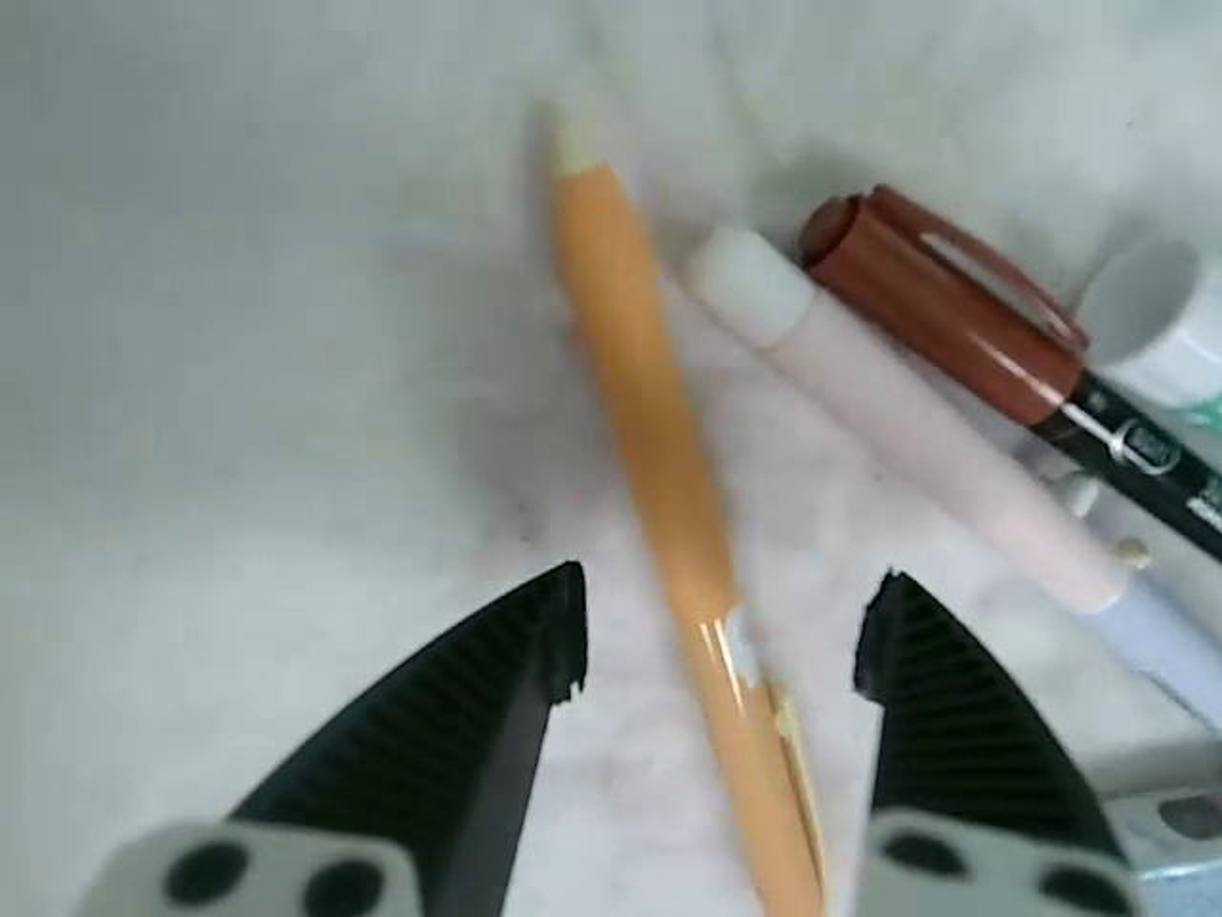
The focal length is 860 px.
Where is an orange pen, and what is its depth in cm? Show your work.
Position in the image: (608, 272)
Edges: (644, 532), (719, 508)
Apparent size = √((719 - 644)² + (532 - 508)²) = 79 px
Physical size ≈ 1.2 cm
Depth = focal length · physical size / apparent size = 860 · 1.2 / 79 = 13.1 cm
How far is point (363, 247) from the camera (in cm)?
11.7
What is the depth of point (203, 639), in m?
0.134
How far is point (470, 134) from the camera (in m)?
0.114
